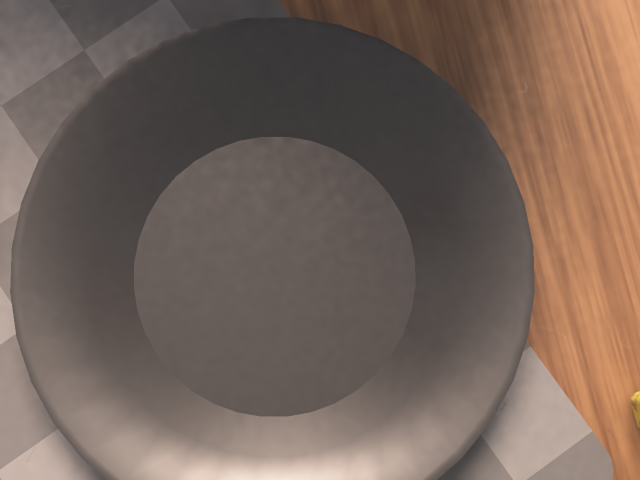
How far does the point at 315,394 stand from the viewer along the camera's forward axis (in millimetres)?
338

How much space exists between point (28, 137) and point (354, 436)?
0.480 ft

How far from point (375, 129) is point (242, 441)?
10.9 cm

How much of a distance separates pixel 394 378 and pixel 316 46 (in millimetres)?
109

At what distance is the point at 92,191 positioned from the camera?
1.107 feet

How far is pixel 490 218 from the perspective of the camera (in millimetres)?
334

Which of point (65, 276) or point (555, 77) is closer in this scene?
point (65, 276)

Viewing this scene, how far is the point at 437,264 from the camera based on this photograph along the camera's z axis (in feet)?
1.12

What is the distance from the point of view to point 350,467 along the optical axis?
1.068 ft

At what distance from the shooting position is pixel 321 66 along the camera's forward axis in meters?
0.34

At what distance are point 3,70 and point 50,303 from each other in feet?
0.28

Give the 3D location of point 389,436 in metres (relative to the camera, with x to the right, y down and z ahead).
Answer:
(0.022, 0.061, 0.328)

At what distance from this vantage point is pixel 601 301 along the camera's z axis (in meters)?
0.35

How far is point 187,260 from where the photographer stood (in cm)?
34.3

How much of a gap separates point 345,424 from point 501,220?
0.08m

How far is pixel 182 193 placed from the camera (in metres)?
0.35

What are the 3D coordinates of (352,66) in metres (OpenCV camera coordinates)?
(0.010, -0.056, 0.340)

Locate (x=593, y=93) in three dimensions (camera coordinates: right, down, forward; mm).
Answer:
(93, -50, 358)

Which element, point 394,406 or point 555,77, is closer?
point 394,406

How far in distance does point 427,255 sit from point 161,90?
3.98 inches
